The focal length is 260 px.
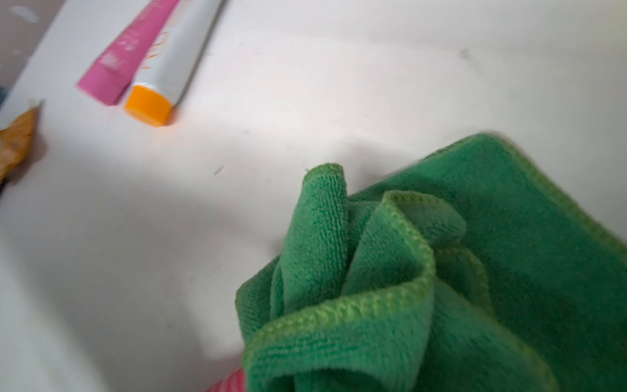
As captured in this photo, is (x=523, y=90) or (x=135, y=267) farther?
(x=135, y=267)

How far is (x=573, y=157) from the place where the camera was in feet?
0.297

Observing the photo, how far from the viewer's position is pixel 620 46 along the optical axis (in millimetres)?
90

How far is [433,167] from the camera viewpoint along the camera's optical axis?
10.6 cm

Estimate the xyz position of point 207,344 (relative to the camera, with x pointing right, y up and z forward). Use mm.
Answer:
(-55, -72, 139)

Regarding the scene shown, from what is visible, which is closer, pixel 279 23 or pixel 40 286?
pixel 279 23

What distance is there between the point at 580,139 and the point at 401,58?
7.3 cm

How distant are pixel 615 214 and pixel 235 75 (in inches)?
7.26

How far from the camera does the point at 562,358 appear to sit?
79 mm

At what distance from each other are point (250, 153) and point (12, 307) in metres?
0.254

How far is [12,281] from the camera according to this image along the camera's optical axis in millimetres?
229

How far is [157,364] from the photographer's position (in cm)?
15.1

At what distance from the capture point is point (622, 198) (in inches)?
3.33

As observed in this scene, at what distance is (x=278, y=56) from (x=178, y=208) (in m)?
0.105

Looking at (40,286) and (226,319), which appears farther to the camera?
(40,286)

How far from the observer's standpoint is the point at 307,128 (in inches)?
5.20

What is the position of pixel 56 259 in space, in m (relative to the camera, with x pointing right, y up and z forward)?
(-0.202, -0.046, 0.208)

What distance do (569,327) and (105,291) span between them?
239mm

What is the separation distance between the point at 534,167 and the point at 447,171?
2.9cm

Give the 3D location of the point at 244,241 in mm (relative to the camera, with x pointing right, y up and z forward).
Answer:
(-36, -22, 138)

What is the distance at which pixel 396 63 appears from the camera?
0.120 metres

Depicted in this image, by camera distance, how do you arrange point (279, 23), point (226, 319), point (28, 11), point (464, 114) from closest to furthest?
1. point (464, 114)
2. point (226, 319)
3. point (279, 23)
4. point (28, 11)

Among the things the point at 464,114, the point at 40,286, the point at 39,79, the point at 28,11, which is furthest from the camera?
the point at 28,11
